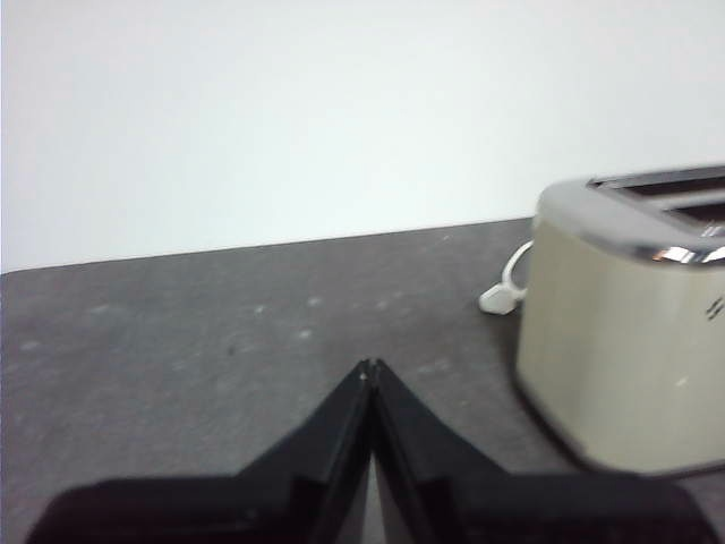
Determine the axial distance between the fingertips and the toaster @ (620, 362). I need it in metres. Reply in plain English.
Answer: For the fingertips to be even with the toaster @ (620, 362), the arm must advance 0.176 m.
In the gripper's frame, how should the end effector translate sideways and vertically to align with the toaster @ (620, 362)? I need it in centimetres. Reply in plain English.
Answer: The sideways and vertical offset from the gripper's axis to the toaster @ (620, 362) is 15.4 cm right and 9.3 cm down.
